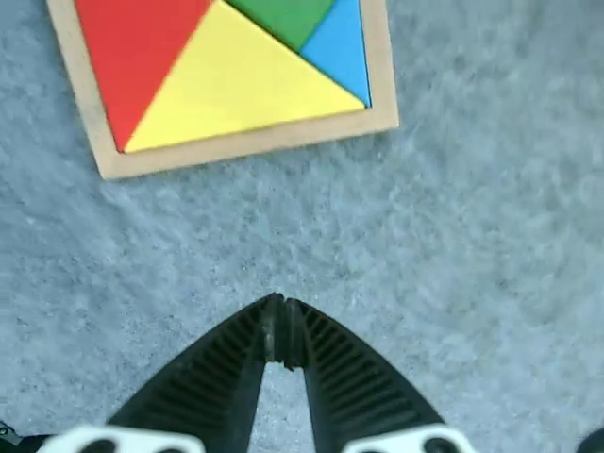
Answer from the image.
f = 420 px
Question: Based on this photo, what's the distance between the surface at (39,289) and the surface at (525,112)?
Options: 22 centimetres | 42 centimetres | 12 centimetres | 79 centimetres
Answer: 22 centimetres

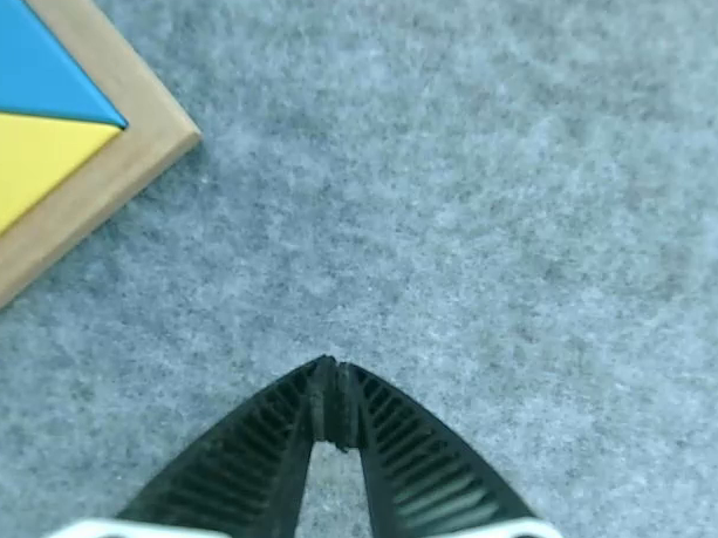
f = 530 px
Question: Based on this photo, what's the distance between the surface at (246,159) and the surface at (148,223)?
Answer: 3 centimetres

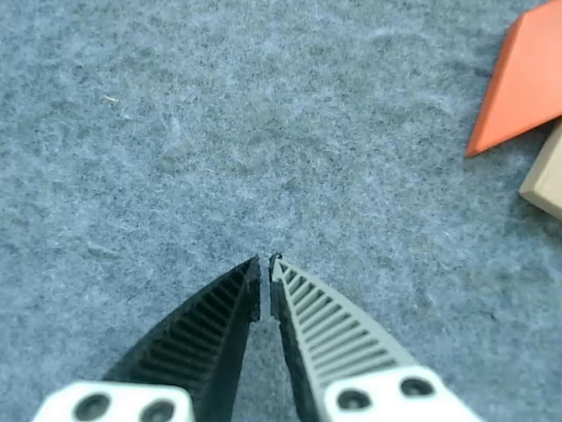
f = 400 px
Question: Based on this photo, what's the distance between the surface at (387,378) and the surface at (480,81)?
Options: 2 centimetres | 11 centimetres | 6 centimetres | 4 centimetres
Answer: 11 centimetres

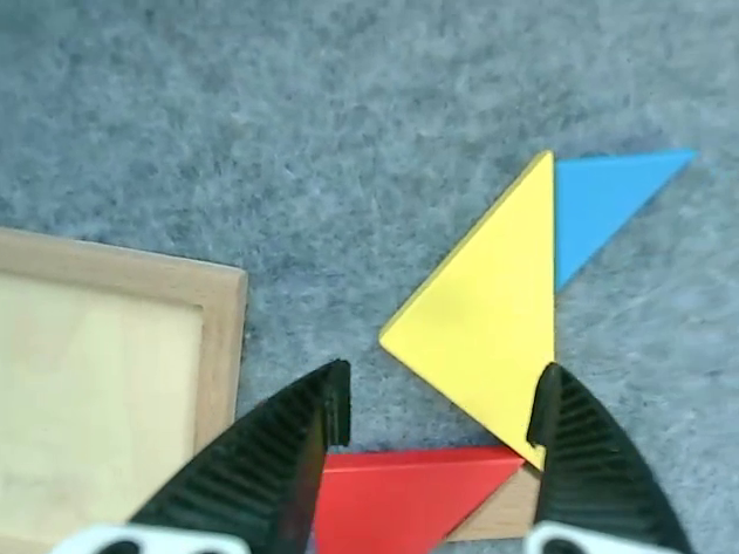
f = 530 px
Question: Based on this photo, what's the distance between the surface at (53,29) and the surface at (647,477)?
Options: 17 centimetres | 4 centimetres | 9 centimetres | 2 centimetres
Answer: 17 centimetres

